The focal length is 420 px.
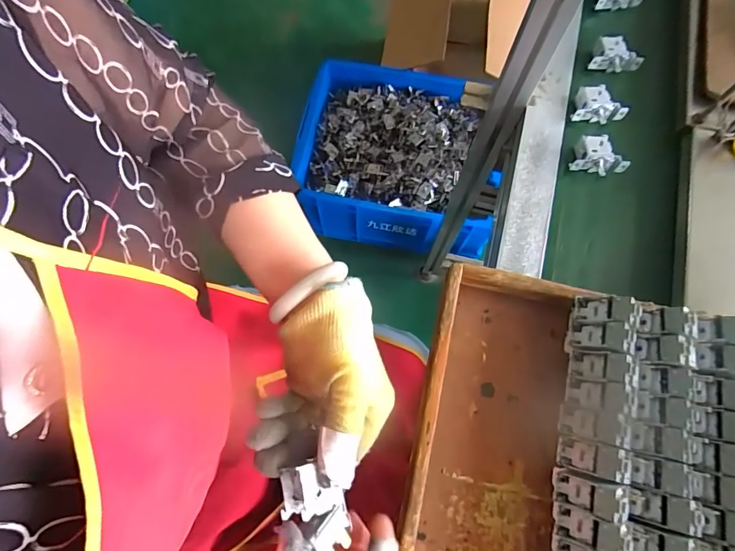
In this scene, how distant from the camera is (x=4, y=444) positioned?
15.1 cm

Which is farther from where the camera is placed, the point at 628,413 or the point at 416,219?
the point at 416,219

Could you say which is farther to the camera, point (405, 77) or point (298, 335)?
point (405, 77)

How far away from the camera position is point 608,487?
307 mm

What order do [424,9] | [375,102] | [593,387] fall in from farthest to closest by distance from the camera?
1. [424,9]
2. [375,102]
3. [593,387]

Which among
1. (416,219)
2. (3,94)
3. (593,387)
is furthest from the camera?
(416,219)

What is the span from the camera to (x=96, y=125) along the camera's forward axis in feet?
0.65

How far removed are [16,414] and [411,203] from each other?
993 mm

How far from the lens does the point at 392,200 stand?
1.08 meters

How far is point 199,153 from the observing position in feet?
1.04

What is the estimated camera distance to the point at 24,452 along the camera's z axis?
156mm

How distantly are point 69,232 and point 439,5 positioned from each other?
67.95 inches

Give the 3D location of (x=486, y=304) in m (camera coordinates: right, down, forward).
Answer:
(0.115, 0.028, 0.407)

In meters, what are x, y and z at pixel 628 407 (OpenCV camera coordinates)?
(0.202, 0.102, 0.326)

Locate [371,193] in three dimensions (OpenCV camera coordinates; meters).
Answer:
(0.011, -0.209, 1.078)

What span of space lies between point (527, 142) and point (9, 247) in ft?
1.70

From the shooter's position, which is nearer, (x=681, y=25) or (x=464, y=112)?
(x=681, y=25)

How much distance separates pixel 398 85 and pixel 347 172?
32.3 cm

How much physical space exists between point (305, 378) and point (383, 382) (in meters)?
0.06

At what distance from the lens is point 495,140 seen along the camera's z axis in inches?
23.85

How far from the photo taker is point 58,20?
179mm

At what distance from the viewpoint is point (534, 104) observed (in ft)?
1.77

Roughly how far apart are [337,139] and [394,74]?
26.3 cm
